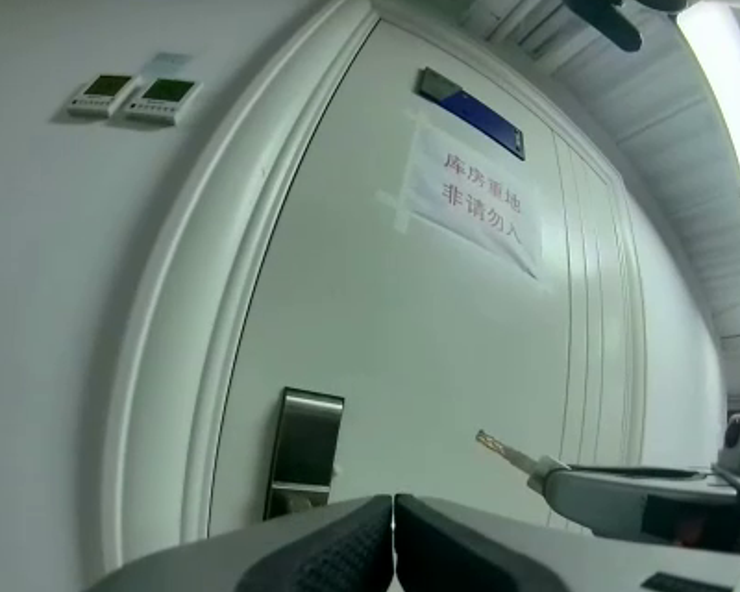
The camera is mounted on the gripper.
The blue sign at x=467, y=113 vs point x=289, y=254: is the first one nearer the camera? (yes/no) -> No.
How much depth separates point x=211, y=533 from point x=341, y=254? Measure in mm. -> 153mm.
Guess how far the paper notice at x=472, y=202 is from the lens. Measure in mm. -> 477mm.
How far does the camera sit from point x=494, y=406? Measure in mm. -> 378mm.
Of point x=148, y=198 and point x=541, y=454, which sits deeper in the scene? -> Point x=541, y=454.
